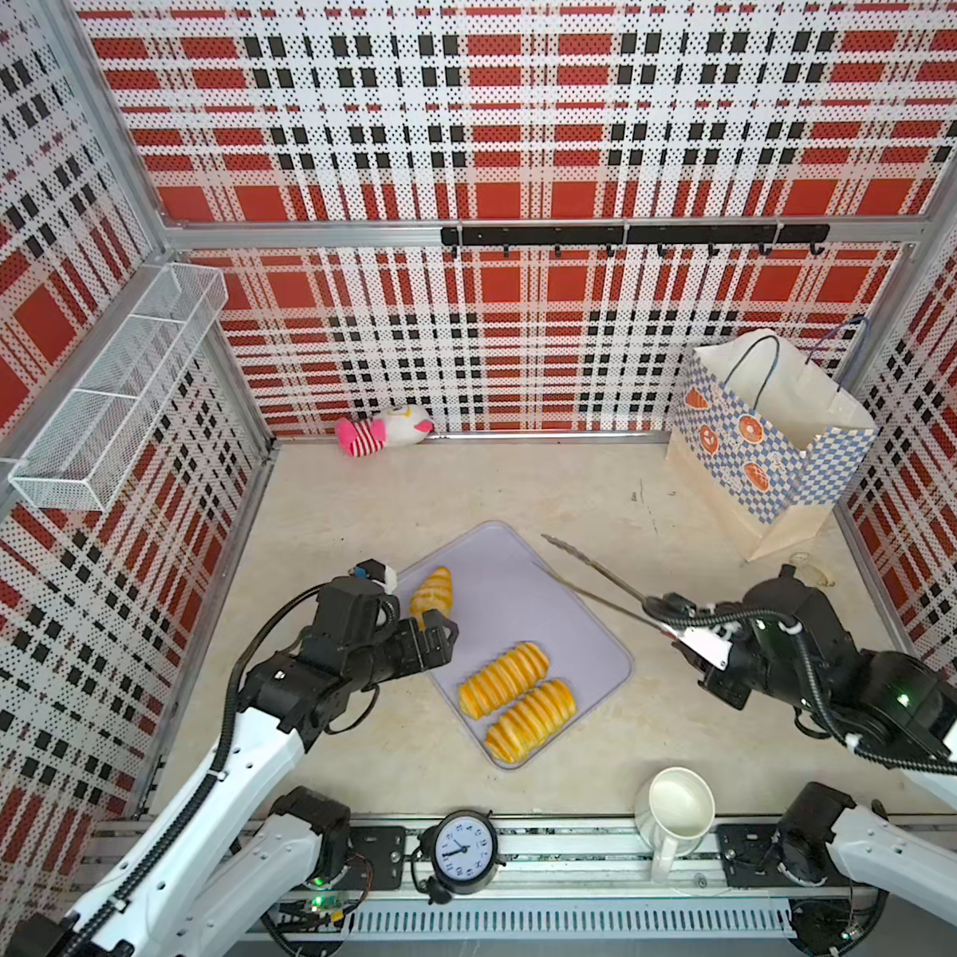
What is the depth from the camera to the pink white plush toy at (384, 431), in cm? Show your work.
Edge pixels: (337, 441), (432, 421)
True size ≈ 18.7 cm
Size in pixels = sqrt((432 - 337)^2 + (441 - 421)^2) = 97 px
Focal length ≈ 580 px
Distance from the camera = focal length * true size / size in pixels = 580 * 18.7 / 97 = 111.8 cm
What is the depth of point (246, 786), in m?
0.473
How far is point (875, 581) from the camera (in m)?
1.070
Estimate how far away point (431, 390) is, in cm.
120.5
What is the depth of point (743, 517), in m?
1.000
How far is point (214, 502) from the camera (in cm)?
109.0
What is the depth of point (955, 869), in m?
0.542
